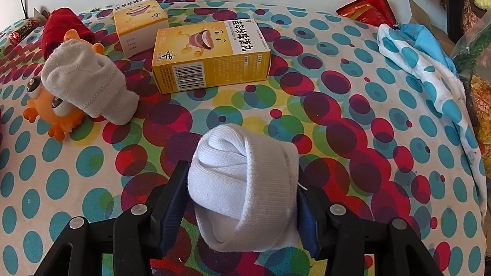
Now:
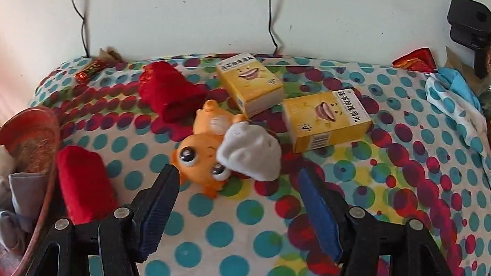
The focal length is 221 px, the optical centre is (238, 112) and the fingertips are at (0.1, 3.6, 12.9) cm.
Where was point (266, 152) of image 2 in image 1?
[85, 75]
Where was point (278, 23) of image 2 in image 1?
out of view
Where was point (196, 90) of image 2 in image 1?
[83, 32]
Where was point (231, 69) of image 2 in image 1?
[124, 8]
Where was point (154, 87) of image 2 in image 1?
[46, 30]
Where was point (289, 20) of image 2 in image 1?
out of view
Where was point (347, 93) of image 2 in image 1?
[245, 22]
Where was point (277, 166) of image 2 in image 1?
[118, 102]
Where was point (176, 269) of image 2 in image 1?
[20, 219]
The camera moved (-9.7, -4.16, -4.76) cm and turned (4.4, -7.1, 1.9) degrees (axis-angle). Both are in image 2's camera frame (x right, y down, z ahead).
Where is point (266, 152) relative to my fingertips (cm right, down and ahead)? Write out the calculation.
Match in image 1: (85, 75)
Lens distortion: too large to triangulate
Depth ≈ 16.5 cm
Right of the camera = (x − centre x) × depth ÷ focal length = (266 − 238) × 16.5 ÷ 221 = 2.1 cm
Down from the camera = (y − centre y) × depth ÷ focal length = (152 − 112) × 16.5 ÷ 221 = 3.0 cm
From the fingertips = (right, down, depth) − fingertips = (2.1, 3.0, 16.5) − (0.1, 3.6, 12.9) = (2.0, -0.6, 3.6) cm
Is that point where the fingertips would close? no
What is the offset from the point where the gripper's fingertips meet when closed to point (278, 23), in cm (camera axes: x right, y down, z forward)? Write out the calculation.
Match in image 1: out of view, so can't triangulate
Depth ≈ 29.9 cm
Right of the camera ≈ 5.8 cm
Down from the camera ≈ -12.8 cm
From the fingertips = (right, down, depth) − fingertips = (5.8, -12.8, 29.9) − (0.1, 3.6, 12.9) = (5.7, -16.4, 17.0) cm
Is that point where the fingertips would close? no
